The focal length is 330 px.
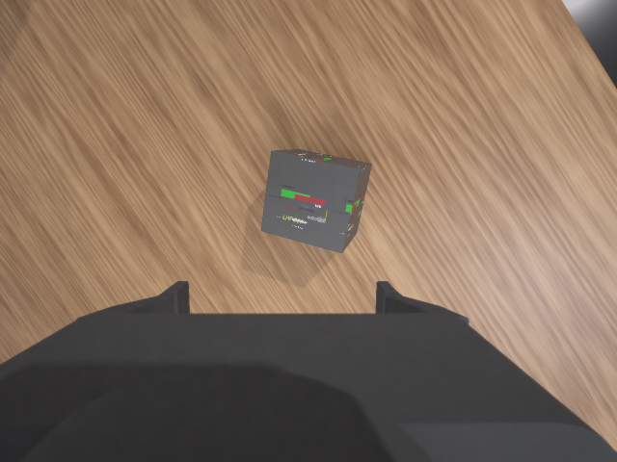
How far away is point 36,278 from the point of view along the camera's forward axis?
0.496 meters

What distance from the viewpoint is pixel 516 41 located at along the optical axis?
247 mm

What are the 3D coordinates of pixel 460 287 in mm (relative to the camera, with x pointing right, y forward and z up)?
(138, 303, -51)

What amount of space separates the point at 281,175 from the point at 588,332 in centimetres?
28.7

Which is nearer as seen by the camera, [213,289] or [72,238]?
[213,289]

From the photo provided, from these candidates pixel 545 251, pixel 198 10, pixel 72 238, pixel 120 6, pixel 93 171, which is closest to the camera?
pixel 545 251

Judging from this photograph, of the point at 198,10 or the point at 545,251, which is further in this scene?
the point at 198,10

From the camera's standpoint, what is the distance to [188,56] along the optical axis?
0.332m

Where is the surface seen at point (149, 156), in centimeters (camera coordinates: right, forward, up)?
(-17.9, 37.6, 8.4)

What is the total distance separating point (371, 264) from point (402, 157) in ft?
0.343

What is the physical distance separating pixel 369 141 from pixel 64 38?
364mm

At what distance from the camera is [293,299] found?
363 millimetres

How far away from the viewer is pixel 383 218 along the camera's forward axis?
1.018ft

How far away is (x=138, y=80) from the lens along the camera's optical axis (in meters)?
0.357

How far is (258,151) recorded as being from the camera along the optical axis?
0.333 metres

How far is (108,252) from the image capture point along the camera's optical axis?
0.435m

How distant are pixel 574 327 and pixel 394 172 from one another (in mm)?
200

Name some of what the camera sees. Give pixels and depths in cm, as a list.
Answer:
- box (314,197): 25.8 cm
